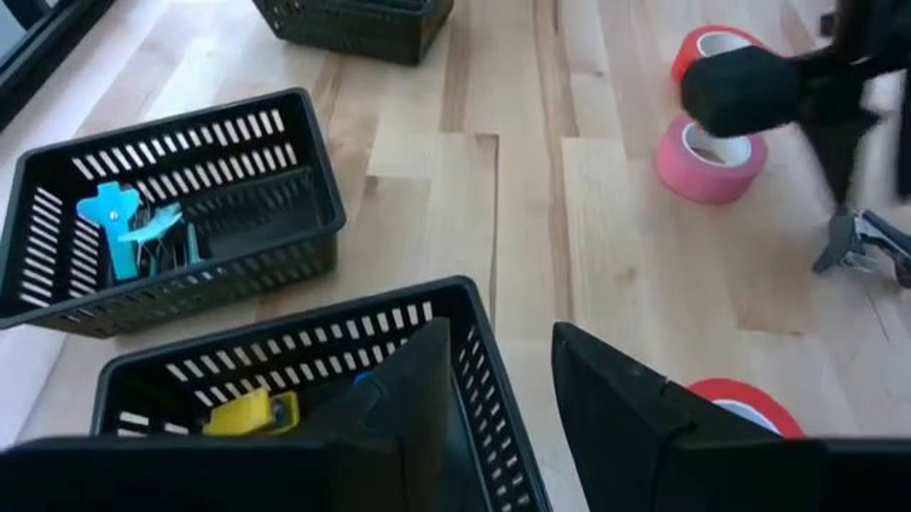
> Moving the red tape roll at [729, 393] the least distance sideways to touch a side border, which border, left or right, would it touch?
right
> If a hand at the photo's centre retreats from the pink tape roll at [709, 168], does it go left or right?
left
> To tow the red tape roll at [729, 393] toward the nearer side edge of the picture, do you pull it left?
no
> Suppose a fan blew on the pink tape roll at [709, 168] from the side that faces the centre of the picture. Which way would it get pushed, left or right?
right
